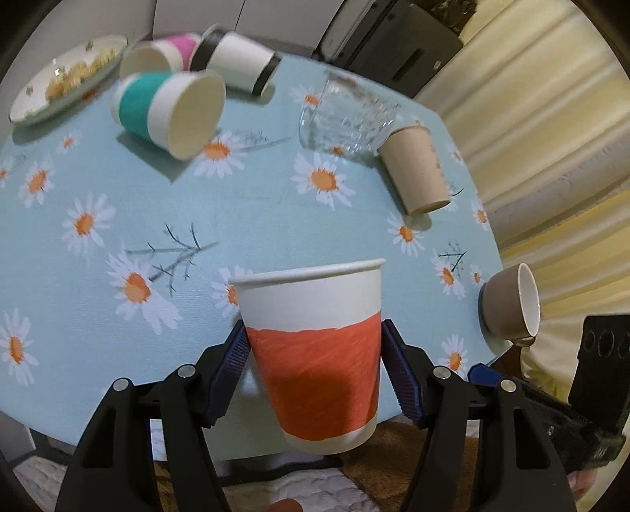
Comparing the surface at (485, 182) with the surface at (304, 382), the object at greater depth is the surface at (485, 182).
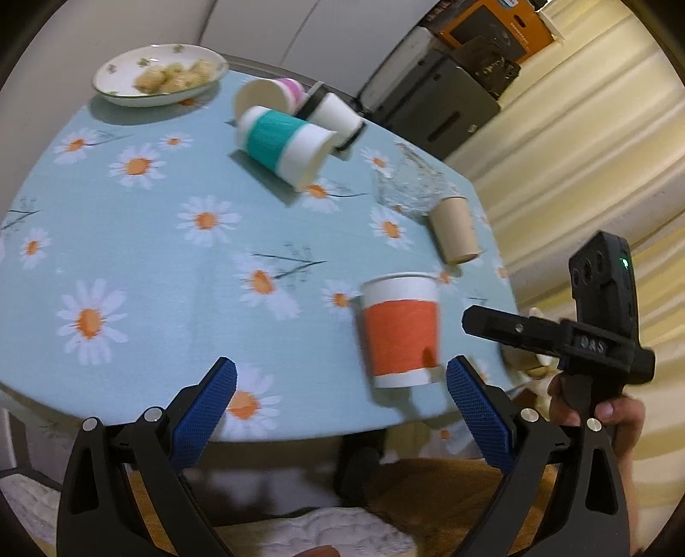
Comparing the surface at (273, 209) with the surface at (214, 380), the object at greater depth is the surface at (273, 209).
